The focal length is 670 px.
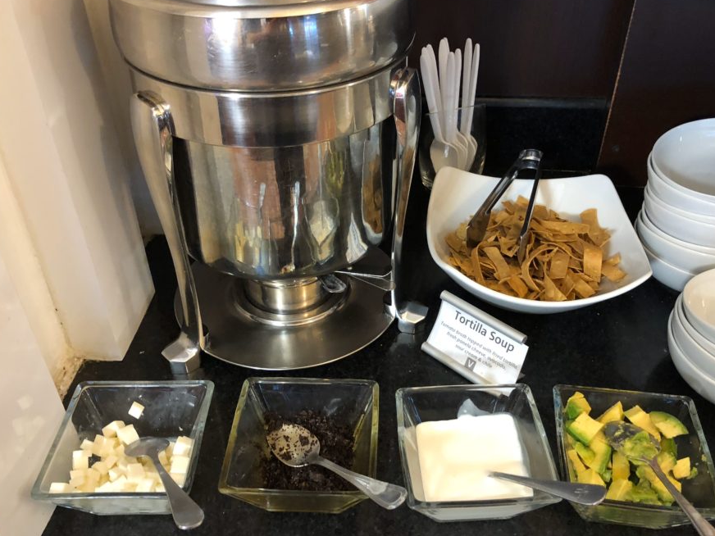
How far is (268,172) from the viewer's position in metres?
0.56

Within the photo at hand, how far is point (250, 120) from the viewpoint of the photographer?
1.71ft

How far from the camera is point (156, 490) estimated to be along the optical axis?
0.55 meters

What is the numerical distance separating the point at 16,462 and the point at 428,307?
43cm

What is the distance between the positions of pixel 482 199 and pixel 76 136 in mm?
460

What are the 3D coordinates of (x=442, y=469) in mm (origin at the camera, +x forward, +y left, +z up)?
(566, -72, -170)

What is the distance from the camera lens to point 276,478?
56 centimetres

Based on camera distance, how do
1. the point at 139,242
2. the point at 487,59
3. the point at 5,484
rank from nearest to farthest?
the point at 5,484, the point at 139,242, the point at 487,59

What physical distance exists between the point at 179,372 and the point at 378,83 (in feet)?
1.16

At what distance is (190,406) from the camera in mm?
628

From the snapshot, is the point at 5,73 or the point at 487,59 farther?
the point at 487,59

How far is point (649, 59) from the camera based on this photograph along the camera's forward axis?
0.86m

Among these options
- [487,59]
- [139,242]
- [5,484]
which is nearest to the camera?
[5,484]

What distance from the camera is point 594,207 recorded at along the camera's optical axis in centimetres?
81

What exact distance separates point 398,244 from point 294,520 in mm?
284

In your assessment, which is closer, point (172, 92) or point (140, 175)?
point (172, 92)

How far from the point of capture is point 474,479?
1.82 ft

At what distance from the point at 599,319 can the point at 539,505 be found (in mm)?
303

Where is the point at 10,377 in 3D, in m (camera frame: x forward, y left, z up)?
(0.52, 0.26, -0.08)

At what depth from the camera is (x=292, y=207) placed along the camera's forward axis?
1.91 feet

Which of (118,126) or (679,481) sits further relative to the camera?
(118,126)

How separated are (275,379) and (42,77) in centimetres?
32

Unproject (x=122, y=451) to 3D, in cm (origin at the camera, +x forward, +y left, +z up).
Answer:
(59, 20, -16)
